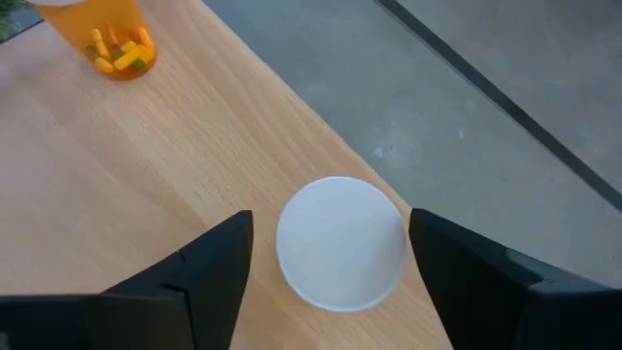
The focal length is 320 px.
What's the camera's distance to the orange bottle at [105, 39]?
Maybe 15.9 cm.

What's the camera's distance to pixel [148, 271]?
Maybe 6.5 cm.

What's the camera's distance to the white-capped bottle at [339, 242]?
Maybe 10.6 cm.

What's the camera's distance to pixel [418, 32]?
Maybe 149.1 cm.

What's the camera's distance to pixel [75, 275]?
Maybe 15.2 cm.

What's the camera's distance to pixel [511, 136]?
Maybe 137.3 cm.

